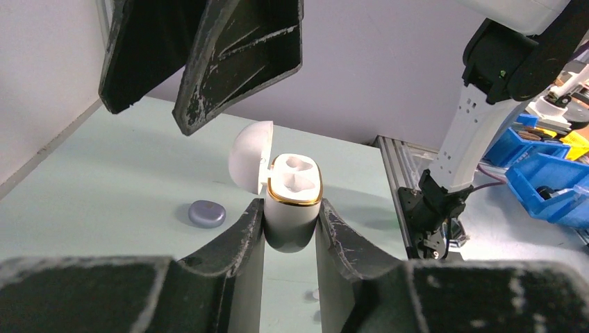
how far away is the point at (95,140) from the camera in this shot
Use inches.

24.0 inches

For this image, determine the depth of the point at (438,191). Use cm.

55.3 centimetres

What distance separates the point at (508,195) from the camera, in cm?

81.7 centimetres

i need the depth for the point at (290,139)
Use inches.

30.3 inches

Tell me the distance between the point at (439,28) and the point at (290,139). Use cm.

43.2 centimetres

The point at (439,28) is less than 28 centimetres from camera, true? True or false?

False

